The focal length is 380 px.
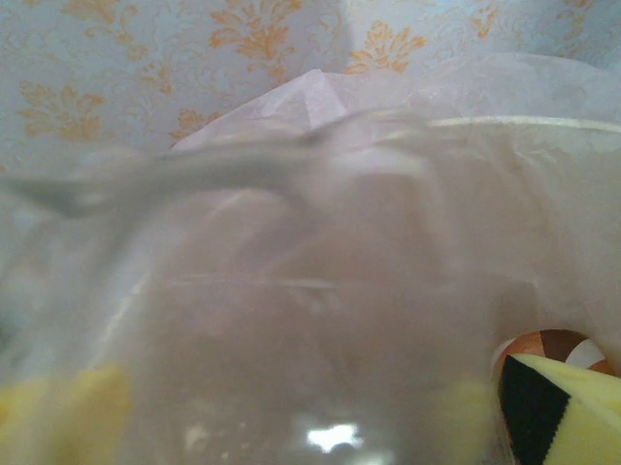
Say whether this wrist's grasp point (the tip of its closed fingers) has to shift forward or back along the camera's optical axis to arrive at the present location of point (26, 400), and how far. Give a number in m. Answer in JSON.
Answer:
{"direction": "back", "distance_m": 0.019}

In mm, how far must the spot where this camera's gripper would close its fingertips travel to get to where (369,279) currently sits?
117

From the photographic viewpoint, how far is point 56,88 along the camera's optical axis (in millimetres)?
237

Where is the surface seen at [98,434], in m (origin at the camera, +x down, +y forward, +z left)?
(0.045, 0.084, 0.046)

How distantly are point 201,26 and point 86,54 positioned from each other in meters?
0.070

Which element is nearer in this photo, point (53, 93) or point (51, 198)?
point (53, 93)

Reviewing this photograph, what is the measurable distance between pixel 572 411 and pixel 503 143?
0.090m

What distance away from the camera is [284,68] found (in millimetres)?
258

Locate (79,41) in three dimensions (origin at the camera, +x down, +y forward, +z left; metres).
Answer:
(-0.110, 0.216, 0.130)

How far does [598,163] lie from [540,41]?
0.223m

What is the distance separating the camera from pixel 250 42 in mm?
238

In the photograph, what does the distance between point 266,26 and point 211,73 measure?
0.047m

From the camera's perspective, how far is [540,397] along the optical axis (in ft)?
0.252

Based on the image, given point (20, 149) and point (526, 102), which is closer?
point (526, 102)

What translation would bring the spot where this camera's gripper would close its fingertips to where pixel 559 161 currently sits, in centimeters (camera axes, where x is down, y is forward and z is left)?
(-5.8, 2.9, -8.1)

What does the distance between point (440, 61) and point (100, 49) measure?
0.748 feet

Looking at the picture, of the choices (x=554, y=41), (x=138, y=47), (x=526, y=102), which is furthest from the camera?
(x=554, y=41)

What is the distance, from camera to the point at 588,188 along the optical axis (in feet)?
0.414

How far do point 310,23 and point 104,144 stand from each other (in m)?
0.171

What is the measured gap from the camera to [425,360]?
0.670ft

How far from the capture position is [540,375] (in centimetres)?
7.6

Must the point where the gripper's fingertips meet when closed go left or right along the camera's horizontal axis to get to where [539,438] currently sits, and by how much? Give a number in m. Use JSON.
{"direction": "right", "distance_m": 0.047}

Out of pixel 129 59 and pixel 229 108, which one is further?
pixel 229 108

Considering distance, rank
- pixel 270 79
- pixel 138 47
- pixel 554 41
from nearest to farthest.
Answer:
pixel 138 47
pixel 270 79
pixel 554 41

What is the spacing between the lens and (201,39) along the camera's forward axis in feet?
0.755

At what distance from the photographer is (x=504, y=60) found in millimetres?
126

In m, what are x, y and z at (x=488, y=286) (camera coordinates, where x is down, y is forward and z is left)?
(0.027, 0.196, -0.094)
